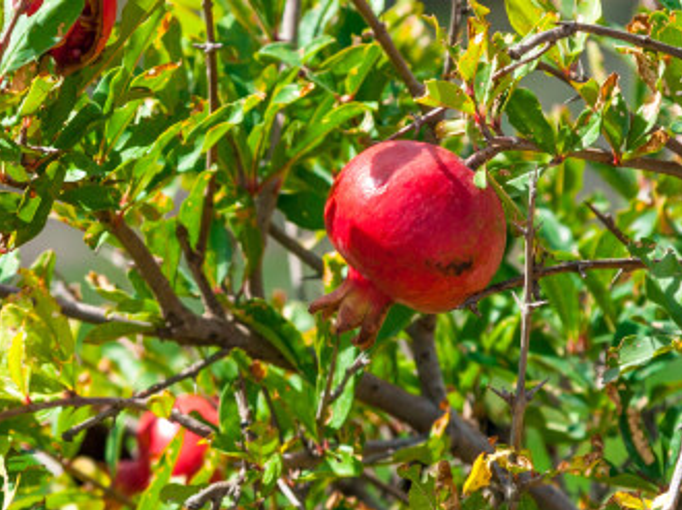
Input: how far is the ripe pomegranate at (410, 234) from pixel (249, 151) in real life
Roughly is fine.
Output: 18 centimeters
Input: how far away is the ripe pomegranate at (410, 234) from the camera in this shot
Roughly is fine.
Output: 99 centimeters
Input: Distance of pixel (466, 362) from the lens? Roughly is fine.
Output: 132 centimeters
